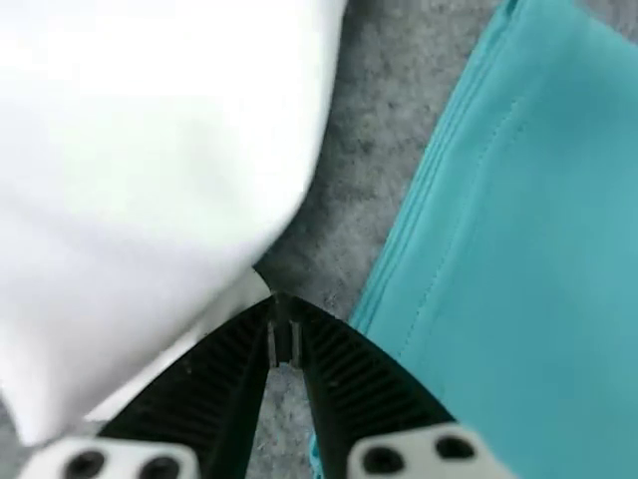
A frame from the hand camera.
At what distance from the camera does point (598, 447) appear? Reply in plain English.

6.0 in or so.

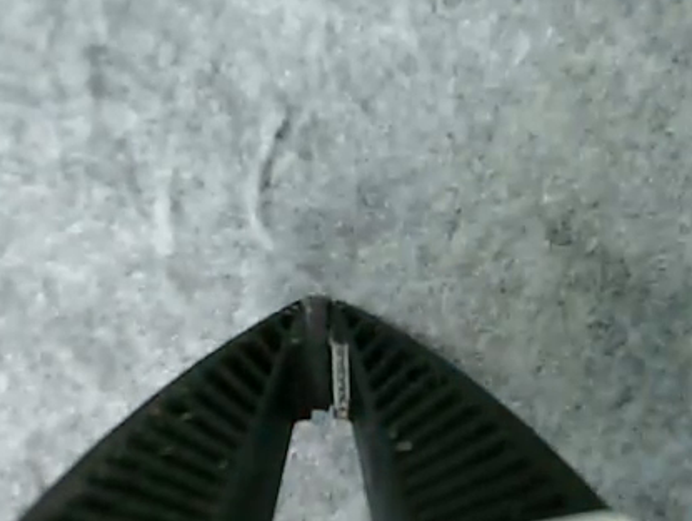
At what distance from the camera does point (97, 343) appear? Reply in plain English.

4.9 in or so.

